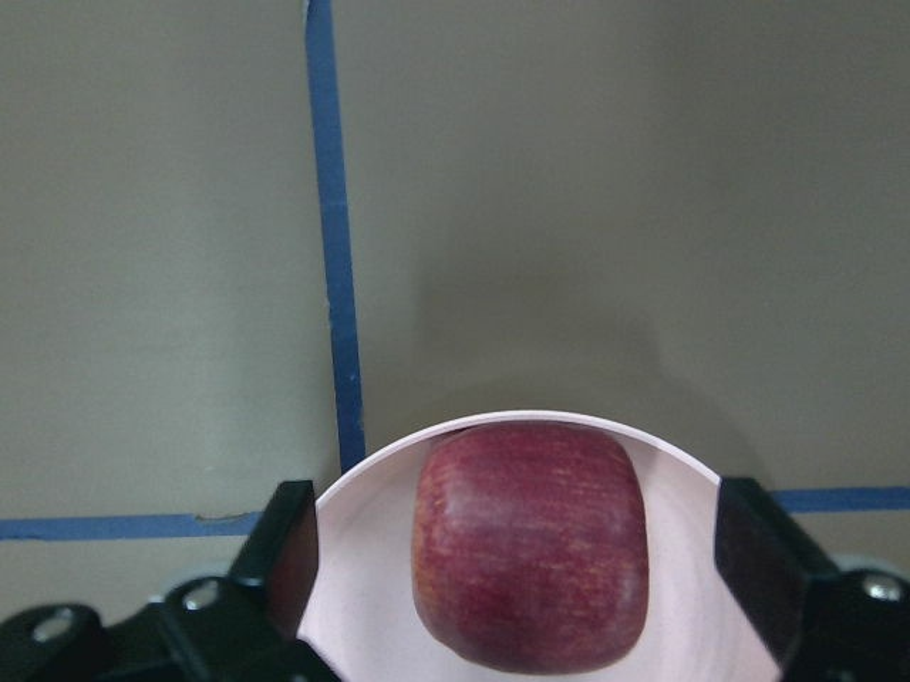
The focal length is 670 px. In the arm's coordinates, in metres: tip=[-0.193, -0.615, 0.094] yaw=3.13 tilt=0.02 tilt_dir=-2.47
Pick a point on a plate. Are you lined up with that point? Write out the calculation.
Plate: at (668, 459)
Where the gripper would land: (506, 447)
Error right in the image ≈ 0.057 m
Error up in the image ≈ -0.017 m
Image right, in the arm's axes = (cos(yaw), sin(yaw)) = (cos(3.13), sin(3.13)) = (-1.000, 0.012)
Image up, in the arm's axes = (-sin(yaw), cos(yaw)) = (-0.012, -1.000)
Move = error right * image right + error up * image up = 0.057 * (-1.000, 0.012) + (-0.017) * (-0.012, -1.000) = (-0.057, 0.018) m
Target = tip + move = (-0.193, -0.615) + (-0.057, 0.018) = (-0.250, -0.597) m
Distance to move = sqrt((-0.057)^2 + 0.018^2) = 0.060 m
Lined up (within 0.02 m)? 0.060 >= 0.02, so no
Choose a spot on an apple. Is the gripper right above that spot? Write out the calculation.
Apple: at (528, 547)
Where the gripper would land: (506, 447)
Error right in the image ≈ 0.005 m
Error up in the image ≈ -0.022 m
Image right, in the arm's axes = (cos(yaw), sin(yaw)) = (cos(3.13), sin(3.13)) = (-1.000, 0.012)
Image up, in the arm's axes = (-sin(yaw), cos(yaw)) = (-0.012, -1.000)
Move = error right * image right + error up * image up = 0.005 * (-1.000, 0.012) + (-0.022) * (-0.012, -1.000) = (-0.005, 0.022) m
Target = tip + move = (-0.193, -0.615) + (-0.005, 0.022) = (-0.198, -0.593) m
Distance to move = sqrt((-0.005)^2 + 0.022^2) = 0.023 m
Lined up (within 0.02 m)? 0.023 >= 0.02, so no
